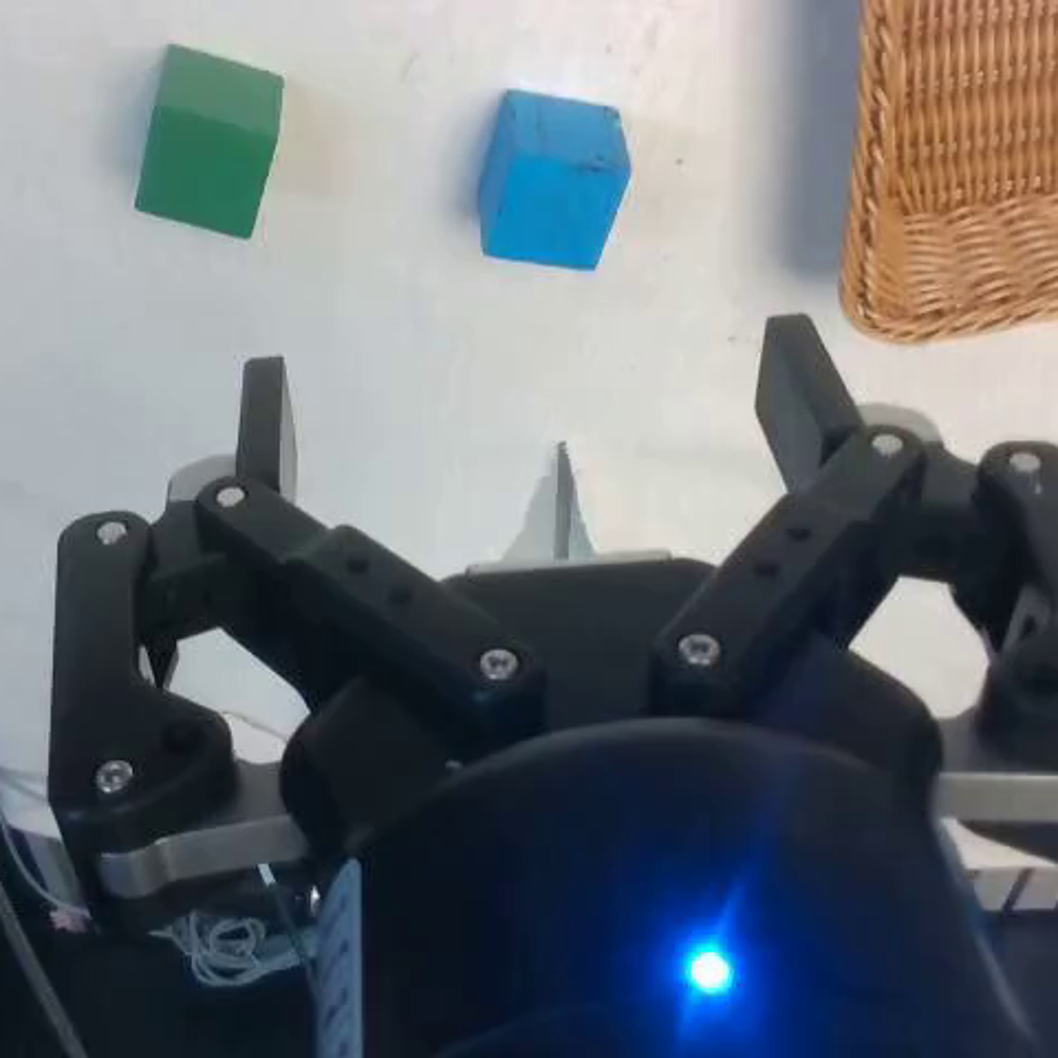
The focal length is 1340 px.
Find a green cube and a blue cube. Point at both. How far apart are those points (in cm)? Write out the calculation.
Green cube: at (208, 144), depth ≈ 52.8 cm
Blue cube: at (554, 179), depth ≈ 53.5 cm
Gap across the image ≈ 13.7 cm
Depth gap = 53.5 - 52.8 = 0.7 cm
Distance = √(gap across the image² + depth gap²) = √(13.7² + 0.7²) = 13.7 cm
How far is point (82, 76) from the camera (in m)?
0.562
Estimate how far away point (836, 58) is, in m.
0.550
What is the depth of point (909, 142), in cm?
55.8
